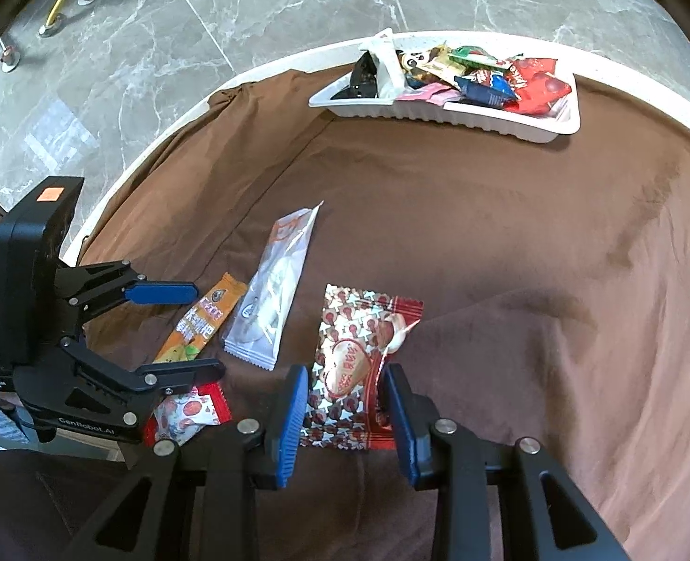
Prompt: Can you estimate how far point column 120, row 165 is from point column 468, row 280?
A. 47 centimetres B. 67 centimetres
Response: B.

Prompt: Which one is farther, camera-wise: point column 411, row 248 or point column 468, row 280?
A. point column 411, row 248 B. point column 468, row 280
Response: A.

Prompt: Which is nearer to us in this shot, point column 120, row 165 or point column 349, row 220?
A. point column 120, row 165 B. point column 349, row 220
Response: B.

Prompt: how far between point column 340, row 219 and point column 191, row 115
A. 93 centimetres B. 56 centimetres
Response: B.

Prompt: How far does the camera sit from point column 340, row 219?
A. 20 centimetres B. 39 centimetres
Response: A.

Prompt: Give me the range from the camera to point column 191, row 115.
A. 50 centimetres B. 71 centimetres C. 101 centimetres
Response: A.

